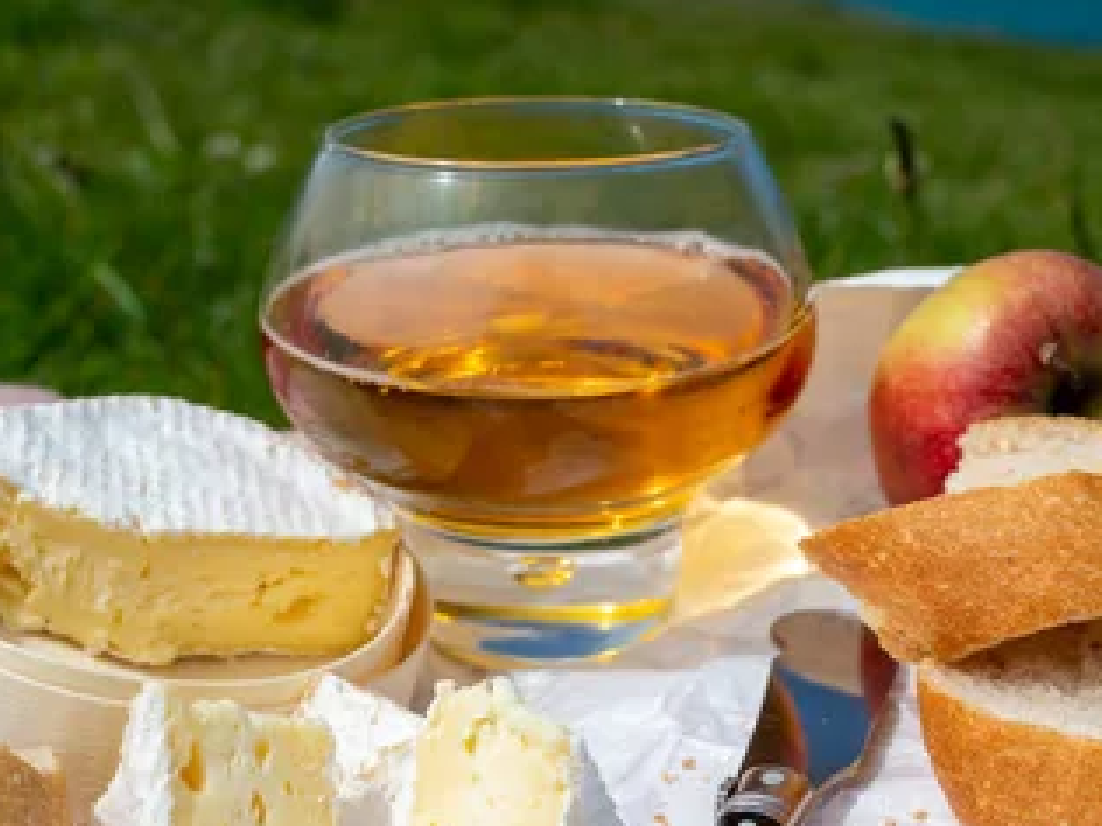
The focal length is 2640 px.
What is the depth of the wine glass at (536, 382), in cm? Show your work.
Opposite edges: (536, 97), (536, 664)
Real span ≈ 12.1 cm
Span in pixels = 664 − 97 = 567 px
Distance = focal length × real span ÷ span in pixels = 2640 × 12.1 ÷ 567 = 56.3 cm
